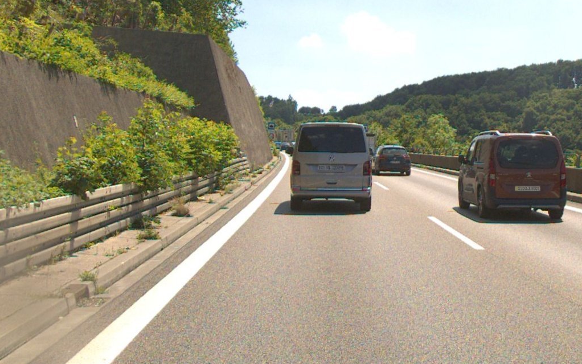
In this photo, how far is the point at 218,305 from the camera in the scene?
8866 mm

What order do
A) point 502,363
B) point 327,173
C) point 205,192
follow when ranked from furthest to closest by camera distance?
1. point 205,192
2. point 327,173
3. point 502,363

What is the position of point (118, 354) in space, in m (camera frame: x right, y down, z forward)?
(-1.24, 1.18, 6.78)

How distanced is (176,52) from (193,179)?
60.3 feet

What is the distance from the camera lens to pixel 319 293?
31.6 ft

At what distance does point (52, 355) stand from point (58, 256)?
13.3ft

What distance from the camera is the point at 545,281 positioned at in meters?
10.5

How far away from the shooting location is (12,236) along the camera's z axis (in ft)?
29.9

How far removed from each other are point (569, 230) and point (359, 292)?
27.5 feet

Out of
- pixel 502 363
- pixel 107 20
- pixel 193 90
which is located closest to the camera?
pixel 502 363

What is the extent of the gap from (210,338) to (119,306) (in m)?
1.64

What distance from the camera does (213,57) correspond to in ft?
131

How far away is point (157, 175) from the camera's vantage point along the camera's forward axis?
49.9 ft

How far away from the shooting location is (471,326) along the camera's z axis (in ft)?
25.6

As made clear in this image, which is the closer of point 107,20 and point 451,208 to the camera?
point 451,208

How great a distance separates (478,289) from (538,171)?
9.37m

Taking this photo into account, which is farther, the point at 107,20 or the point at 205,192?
the point at 107,20

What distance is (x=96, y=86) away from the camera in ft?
72.4

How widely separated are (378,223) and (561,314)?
31.9ft

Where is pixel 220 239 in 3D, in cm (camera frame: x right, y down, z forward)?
(-112, 86, 1478)

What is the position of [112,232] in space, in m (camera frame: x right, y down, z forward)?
(-2.53, 0.68, 13.30)

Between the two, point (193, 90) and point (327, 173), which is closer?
point (327, 173)

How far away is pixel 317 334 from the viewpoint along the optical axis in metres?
7.54
